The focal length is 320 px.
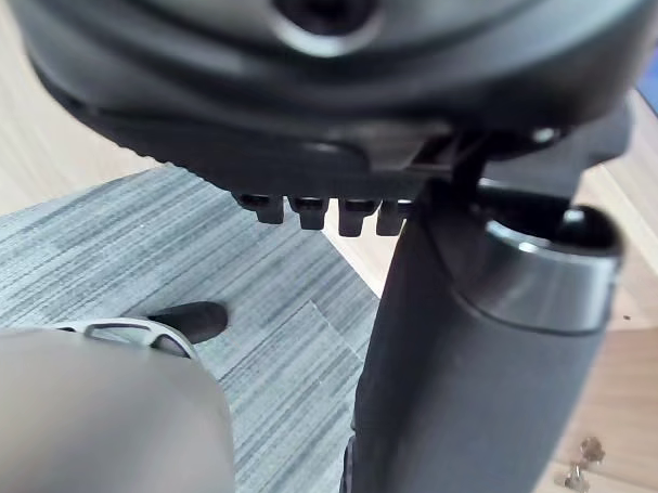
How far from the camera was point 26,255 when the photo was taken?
0.489 m

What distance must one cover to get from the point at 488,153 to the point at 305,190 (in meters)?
0.041

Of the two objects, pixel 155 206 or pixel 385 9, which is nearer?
pixel 385 9

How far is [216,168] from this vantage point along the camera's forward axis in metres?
0.067

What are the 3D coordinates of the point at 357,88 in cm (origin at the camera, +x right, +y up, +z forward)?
(0.4, 2.1, 4.4)

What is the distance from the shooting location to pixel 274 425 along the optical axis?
53.4cm

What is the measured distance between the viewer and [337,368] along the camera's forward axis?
591 millimetres

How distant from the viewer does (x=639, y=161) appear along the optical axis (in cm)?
25.9

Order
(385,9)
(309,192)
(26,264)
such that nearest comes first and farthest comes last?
(385,9) < (309,192) < (26,264)

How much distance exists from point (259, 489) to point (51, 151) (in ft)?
1.819

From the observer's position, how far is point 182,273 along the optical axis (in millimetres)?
549

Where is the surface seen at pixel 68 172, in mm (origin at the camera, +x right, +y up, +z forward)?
(-338, 95, 435)

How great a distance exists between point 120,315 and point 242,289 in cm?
18.4

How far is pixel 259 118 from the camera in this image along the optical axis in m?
0.049

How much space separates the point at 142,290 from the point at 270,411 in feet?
0.947

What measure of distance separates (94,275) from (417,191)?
1.933 ft

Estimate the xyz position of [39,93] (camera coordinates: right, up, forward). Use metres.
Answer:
(-0.271, 0.143, 0.313)

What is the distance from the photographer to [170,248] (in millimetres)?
554

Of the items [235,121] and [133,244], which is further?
[133,244]

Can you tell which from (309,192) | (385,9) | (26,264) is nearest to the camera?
(385,9)

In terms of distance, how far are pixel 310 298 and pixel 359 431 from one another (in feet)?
1.793

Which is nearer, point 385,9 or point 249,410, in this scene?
point 385,9

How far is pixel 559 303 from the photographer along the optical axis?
3.7cm
